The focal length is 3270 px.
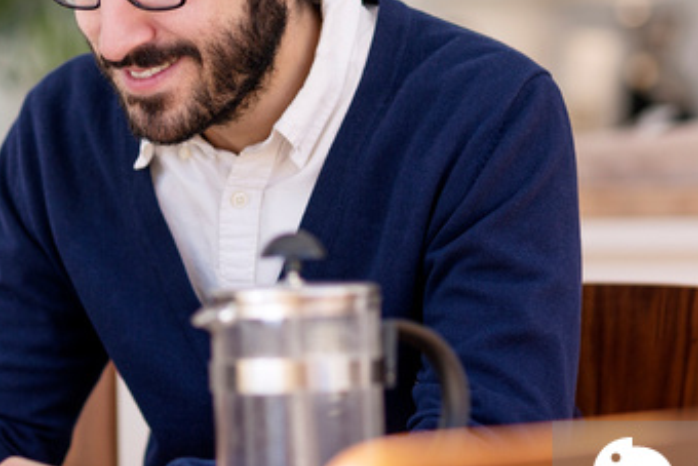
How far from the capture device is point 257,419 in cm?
152

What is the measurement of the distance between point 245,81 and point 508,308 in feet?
1.22

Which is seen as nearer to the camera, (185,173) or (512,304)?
(512,304)

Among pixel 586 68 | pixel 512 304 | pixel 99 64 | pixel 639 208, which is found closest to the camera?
pixel 512 304

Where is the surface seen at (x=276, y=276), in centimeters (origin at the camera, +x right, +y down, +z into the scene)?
(-5, 3, 238)

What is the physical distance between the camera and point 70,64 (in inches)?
107

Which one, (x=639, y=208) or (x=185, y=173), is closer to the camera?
(x=185, y=173)

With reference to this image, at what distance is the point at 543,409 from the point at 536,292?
3.6 inches

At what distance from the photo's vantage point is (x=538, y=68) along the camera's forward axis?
237 cm

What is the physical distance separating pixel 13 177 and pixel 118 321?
24 centimetres

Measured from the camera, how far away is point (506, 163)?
2237 millimetres

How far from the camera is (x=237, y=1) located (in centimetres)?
234

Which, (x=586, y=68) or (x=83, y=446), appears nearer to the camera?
(x=83, y=446)

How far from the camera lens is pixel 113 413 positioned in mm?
2734

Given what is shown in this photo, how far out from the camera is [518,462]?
1.29 metres

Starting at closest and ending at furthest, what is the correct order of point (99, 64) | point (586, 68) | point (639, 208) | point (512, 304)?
point (512, 304), point (99, 64), point (639, 208), point (586, 68)

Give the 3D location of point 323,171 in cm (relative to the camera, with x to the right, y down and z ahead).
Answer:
(-2, -4, 235)

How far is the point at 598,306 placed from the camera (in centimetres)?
241

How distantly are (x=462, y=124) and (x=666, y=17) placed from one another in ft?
27.2

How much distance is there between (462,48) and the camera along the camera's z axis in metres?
2.41

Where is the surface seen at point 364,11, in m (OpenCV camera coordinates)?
(0.01, -0.17, 2.57)

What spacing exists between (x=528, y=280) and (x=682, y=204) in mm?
2304

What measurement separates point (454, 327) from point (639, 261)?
85.4 inches
